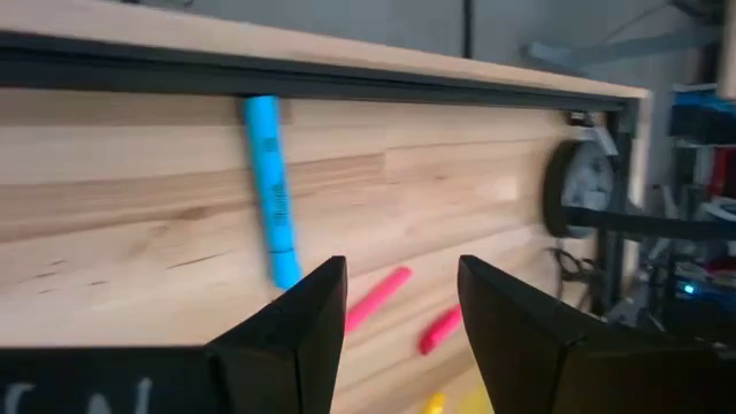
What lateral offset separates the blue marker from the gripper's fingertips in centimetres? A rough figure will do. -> left: 7 centimetres
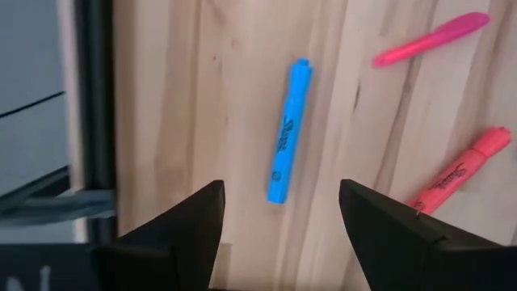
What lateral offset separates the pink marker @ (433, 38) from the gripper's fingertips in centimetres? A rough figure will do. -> right: 13 centimetres
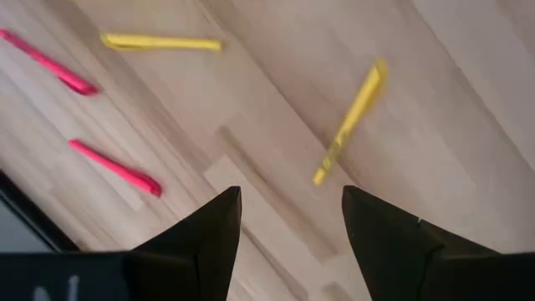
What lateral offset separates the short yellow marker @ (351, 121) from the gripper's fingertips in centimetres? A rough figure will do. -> right: 7 centimetres
